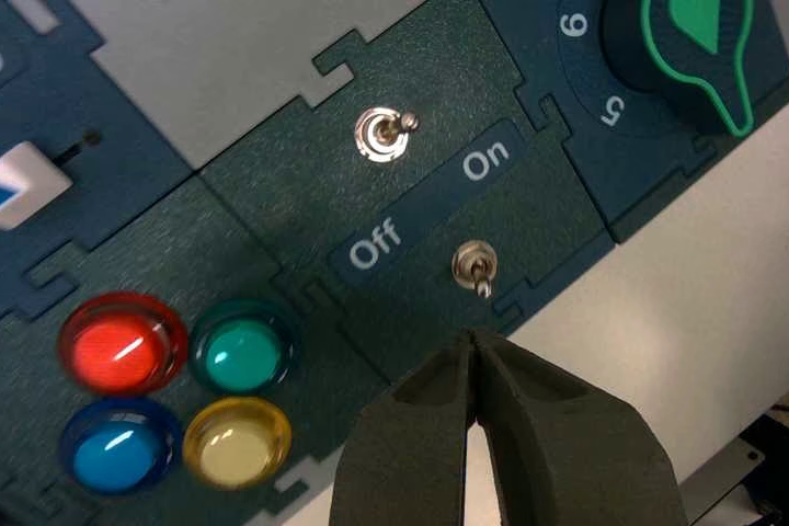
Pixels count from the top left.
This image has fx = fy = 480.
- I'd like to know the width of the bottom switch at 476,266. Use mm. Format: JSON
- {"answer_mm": 17}
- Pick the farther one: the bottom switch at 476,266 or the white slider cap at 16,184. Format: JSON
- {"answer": "bottom switch"}
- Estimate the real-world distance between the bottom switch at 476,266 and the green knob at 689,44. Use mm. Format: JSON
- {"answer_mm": 97}
